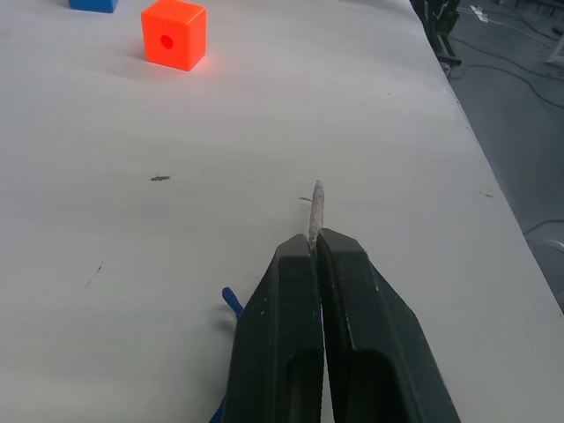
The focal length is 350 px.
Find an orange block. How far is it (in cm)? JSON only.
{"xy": [174, 24], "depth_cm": 19.1}
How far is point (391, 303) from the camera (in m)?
0.068
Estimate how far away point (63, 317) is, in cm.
10.0
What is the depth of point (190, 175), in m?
0.149
